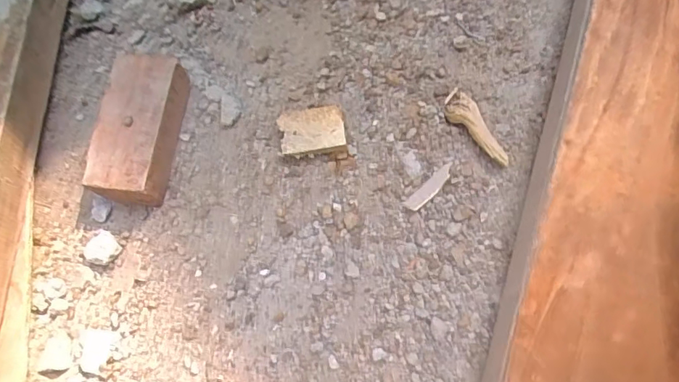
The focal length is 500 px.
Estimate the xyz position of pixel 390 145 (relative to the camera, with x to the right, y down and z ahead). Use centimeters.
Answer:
(4.4, -3.9, 42.6)

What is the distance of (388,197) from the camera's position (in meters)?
0.407

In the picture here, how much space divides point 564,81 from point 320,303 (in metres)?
0.264

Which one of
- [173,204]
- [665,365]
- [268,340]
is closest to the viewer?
[665,365]

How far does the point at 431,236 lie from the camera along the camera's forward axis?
1.275 feet

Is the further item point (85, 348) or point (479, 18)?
point (479, 18)

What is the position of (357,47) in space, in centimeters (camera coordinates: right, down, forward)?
(1.7, -13.3, 46.3)

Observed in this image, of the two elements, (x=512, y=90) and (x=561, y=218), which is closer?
(x=561, y=218)

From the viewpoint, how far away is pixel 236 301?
40.2 centimetres

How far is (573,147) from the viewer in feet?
1.171

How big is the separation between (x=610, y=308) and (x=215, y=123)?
343 mm

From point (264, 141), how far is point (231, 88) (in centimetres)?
6.4

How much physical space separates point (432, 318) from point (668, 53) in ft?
0.886

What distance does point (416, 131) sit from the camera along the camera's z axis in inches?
16.63

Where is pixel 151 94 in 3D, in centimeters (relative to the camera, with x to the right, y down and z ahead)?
(-16.0, -8.3, 42.4)

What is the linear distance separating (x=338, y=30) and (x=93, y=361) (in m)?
0.353

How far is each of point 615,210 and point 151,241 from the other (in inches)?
14.19

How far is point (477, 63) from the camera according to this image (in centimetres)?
44.4

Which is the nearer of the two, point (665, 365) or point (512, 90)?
point (665, 365)

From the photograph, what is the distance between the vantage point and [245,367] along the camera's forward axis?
1.262 ft

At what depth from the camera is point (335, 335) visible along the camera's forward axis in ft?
1.257

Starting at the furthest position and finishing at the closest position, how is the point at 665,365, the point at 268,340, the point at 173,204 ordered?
the point at 173,204 > the point at 268,340 > the point at 665,365

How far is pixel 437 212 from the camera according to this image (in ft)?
1.297
